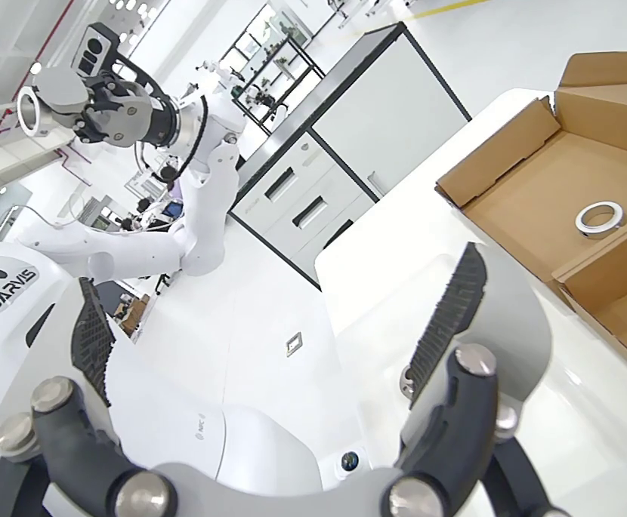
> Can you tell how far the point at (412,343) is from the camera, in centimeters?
55.1
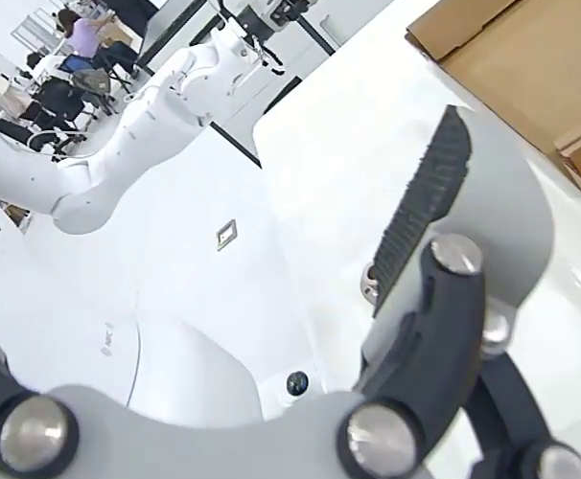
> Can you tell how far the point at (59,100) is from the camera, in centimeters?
359.4
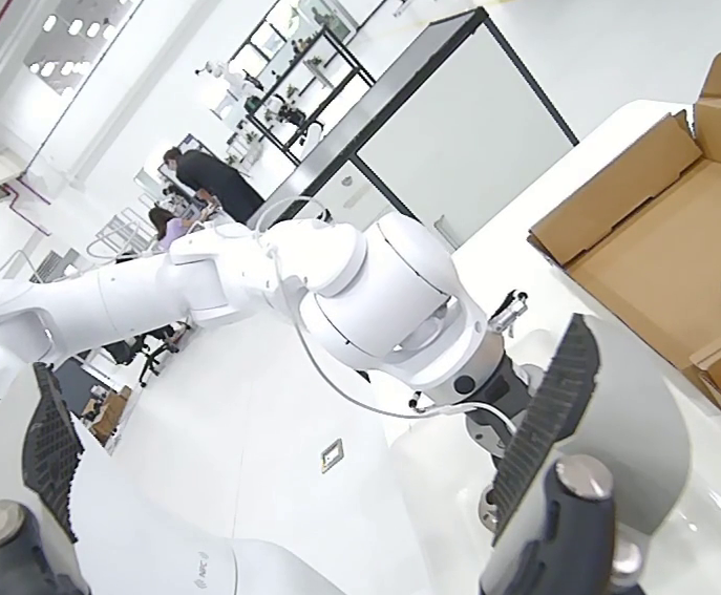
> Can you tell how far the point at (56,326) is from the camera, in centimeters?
48.1
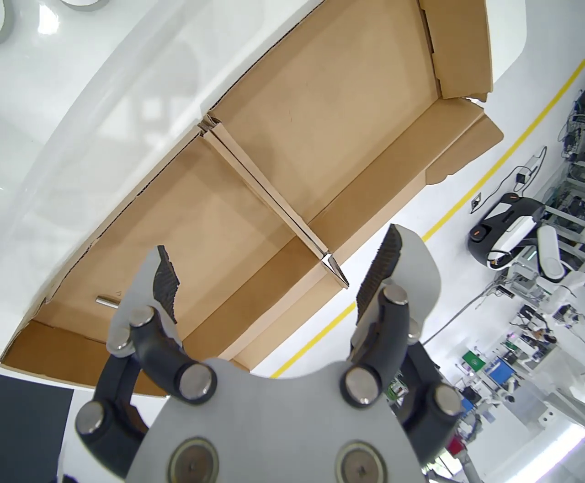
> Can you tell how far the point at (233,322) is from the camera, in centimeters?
32.8
